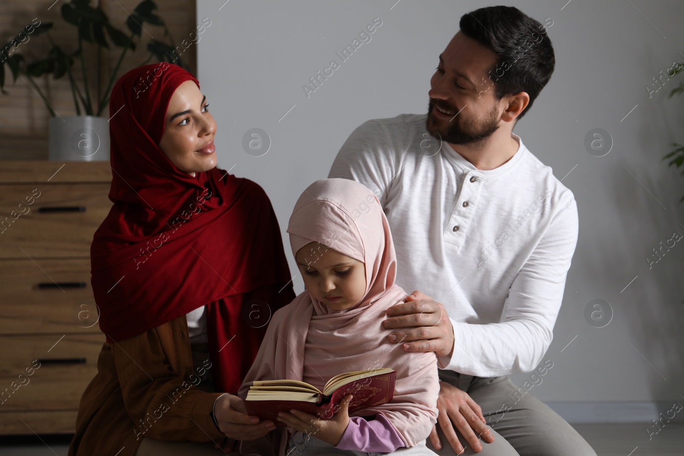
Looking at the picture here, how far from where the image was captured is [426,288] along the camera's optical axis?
1.64 metres

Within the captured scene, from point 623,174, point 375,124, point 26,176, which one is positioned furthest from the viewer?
point 623,174

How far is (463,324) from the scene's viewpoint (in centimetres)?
146

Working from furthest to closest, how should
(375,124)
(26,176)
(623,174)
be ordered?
(623,174) → (26,176) → (375,124)

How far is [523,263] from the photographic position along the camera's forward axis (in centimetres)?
170

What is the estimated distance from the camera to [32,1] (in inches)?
122

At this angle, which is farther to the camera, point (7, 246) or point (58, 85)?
point (58, 85)

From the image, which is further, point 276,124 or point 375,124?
point 276,124

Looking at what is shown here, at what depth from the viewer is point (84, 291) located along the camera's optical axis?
2.63m

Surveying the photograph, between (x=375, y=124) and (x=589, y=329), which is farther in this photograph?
(x=589, y=329)

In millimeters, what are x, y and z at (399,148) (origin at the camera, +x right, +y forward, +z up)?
(186, 1707, 254)

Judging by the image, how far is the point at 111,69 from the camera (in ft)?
10.4

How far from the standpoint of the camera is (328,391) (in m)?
1.08

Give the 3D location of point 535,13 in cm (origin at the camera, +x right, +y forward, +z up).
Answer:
(108, 298, 120)

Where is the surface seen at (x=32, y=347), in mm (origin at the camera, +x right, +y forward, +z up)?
(-1519, 2609, -586)

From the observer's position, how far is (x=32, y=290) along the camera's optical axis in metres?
2.62

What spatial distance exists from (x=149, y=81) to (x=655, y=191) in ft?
9.38

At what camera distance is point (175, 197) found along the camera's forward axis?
1562 mm

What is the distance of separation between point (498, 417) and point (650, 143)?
2240 millimetres

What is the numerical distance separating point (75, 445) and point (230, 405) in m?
0.58

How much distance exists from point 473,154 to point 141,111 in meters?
1.02

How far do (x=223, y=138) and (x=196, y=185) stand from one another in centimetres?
130

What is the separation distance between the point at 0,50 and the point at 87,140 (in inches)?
35.1
